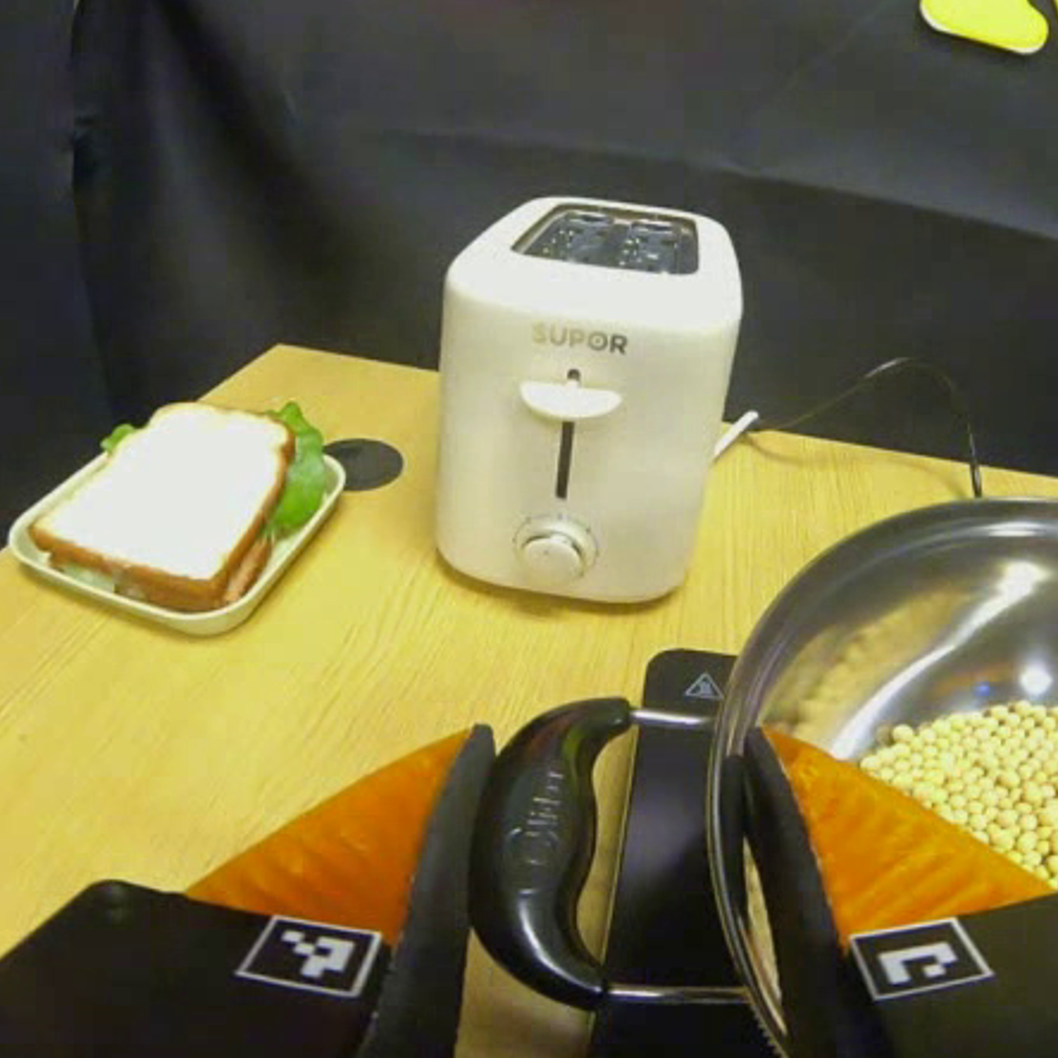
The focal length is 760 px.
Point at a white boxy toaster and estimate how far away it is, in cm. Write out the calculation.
Pixel: (599, 279)
Edge pixels: (438, 376), (723, 419)
Span in pixels = sqrt((723 - 438)^2 + (419 - 376)^2) = 288 px
True span ≈ 11.1 cm
Distance = focal length * true span / span in pixels = 760 * 11.1 / 288 = 29.3 cm
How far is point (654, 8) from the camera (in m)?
0.485
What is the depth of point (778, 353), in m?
0.607
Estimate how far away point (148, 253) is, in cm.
53.7
